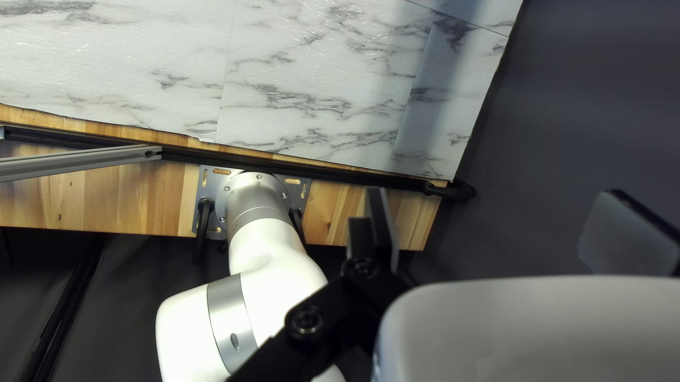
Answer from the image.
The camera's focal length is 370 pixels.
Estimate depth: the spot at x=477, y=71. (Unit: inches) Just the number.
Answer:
26.2
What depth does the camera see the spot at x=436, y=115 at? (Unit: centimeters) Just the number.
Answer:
67.7
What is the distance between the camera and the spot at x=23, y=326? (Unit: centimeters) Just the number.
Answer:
72.6
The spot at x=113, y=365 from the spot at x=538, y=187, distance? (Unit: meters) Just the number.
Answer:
0.822
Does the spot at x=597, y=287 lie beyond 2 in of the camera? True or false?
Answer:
true
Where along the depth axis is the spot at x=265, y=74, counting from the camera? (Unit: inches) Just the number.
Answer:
22.2
